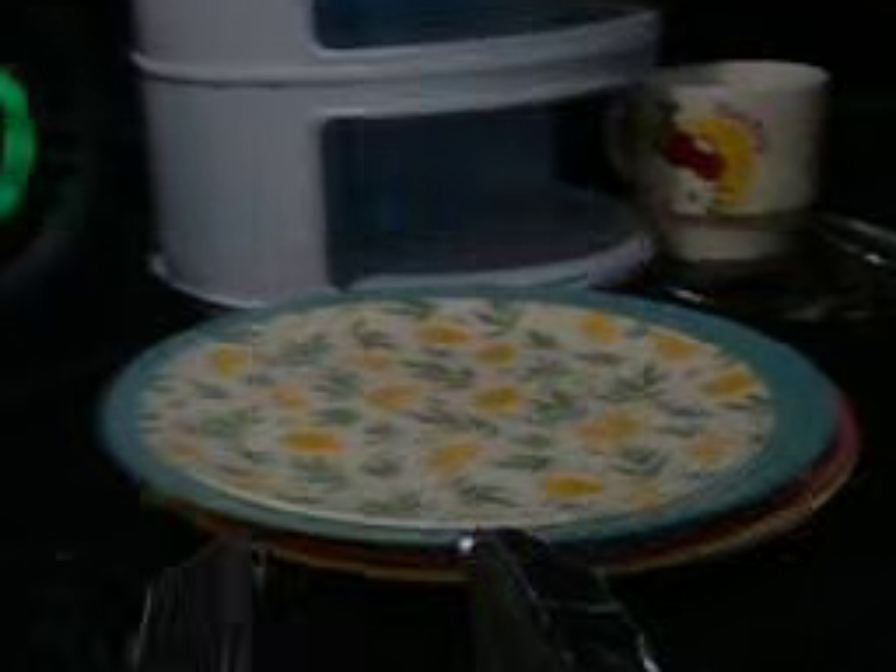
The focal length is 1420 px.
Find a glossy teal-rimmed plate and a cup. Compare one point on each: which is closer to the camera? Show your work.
Glossy teal-rimmed plate: at (418, 418), depth ≈ 43.5 cm
Cup: at (722, 152), depth ≈ 62.5 cm
Compare the depths: 43.5 < 62.5
Closer: glossy teal-rimmed plate
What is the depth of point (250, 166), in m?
0.570
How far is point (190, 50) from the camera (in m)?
0.575
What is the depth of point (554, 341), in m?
0.488
